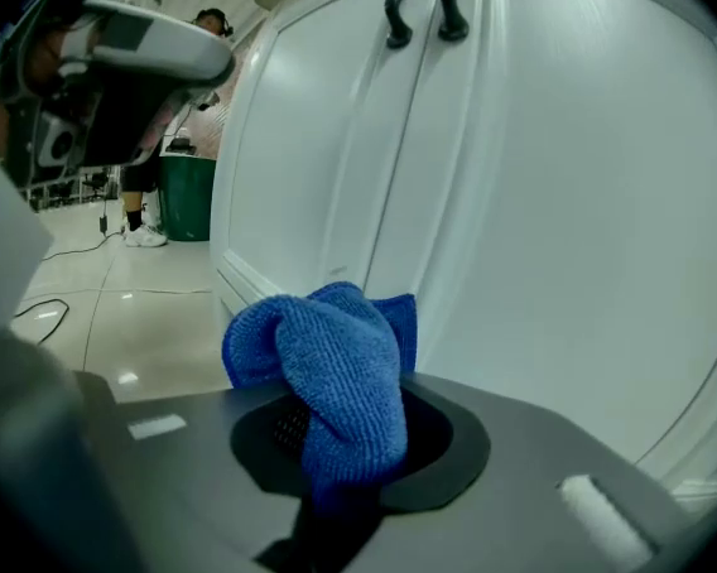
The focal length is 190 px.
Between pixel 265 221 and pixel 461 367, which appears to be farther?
pixel 265 221

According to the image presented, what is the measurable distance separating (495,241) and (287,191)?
162 millimetres

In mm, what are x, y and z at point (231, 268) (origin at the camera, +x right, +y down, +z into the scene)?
(-180, -24, 241)

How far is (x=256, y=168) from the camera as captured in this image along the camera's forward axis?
0.179 m

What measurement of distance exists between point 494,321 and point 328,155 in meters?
0.146

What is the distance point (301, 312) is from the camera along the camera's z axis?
66 mm

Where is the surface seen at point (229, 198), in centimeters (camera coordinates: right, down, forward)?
(-18.5, -12.2, 22.5)

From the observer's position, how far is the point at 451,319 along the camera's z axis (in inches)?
3.57

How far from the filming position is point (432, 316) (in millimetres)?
95

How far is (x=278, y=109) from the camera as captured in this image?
145 mm

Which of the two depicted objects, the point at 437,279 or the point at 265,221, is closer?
the point at 437,279

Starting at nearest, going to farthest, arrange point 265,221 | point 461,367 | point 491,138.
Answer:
1. point 491,138
2. point 461,367
3. point 265,221

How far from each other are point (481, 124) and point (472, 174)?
0.088ft

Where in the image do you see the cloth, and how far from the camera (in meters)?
[338,371], 0.059 meters

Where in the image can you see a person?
(148, 181)

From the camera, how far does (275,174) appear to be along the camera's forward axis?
0.523ft

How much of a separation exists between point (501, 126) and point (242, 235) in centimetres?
26.3

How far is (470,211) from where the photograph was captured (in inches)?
2.99

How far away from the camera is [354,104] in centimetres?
9.8
